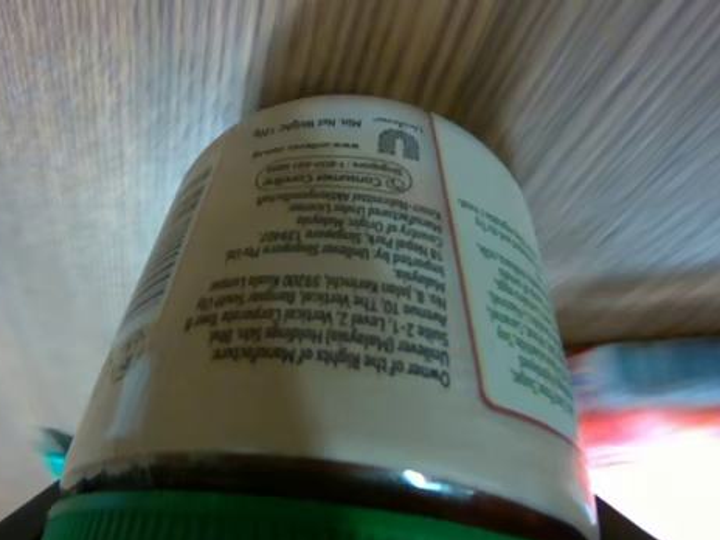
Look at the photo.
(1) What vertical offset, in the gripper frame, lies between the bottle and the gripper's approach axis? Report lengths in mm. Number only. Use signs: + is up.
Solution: +40
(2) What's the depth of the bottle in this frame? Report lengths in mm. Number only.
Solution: 46
